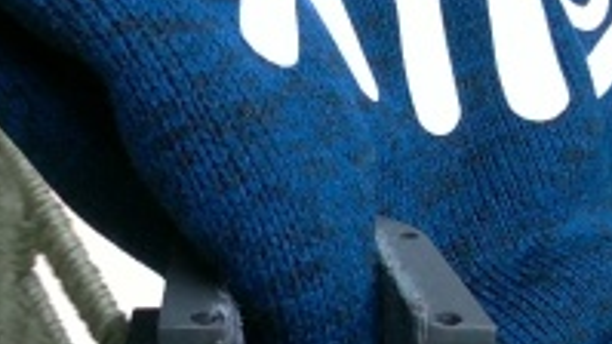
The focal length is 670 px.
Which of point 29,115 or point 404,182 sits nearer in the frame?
point 29,115

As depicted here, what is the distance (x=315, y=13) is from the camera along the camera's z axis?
0.328ft

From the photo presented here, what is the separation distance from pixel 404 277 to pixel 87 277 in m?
0.119

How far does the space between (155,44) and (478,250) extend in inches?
2.93

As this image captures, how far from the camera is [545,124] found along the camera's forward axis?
5.27 inches

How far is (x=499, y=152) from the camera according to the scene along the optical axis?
0.130 m

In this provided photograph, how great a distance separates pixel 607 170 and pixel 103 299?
0.415 ft

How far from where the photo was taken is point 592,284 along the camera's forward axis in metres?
0.125

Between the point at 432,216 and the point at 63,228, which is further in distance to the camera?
the point at 63,228

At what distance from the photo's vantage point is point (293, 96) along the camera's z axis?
8.9cm

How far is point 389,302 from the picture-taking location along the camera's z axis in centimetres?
8.7

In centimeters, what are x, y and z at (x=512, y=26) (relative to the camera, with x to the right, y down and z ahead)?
(3.9, -2.8, 13.6)

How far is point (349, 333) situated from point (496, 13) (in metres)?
0.077

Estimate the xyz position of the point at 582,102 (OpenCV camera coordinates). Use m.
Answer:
(0.055, -0.013, 0.142)

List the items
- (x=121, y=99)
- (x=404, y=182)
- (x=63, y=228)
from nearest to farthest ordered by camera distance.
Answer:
(x=121, y=99) < (x=404, y=182) < (x=63, y=228)

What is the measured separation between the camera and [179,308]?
0.254ft

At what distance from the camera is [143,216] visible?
0.102 m

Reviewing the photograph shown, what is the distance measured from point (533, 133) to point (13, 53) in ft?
0.306

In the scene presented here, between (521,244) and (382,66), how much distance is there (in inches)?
1.73

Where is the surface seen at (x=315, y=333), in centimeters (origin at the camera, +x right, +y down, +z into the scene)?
(0.1, 2.0, 8.3)

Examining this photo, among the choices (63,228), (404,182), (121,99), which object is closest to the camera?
(121,99)

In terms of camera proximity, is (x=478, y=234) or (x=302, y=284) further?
(x=478, y=234)

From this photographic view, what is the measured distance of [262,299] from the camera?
82mm
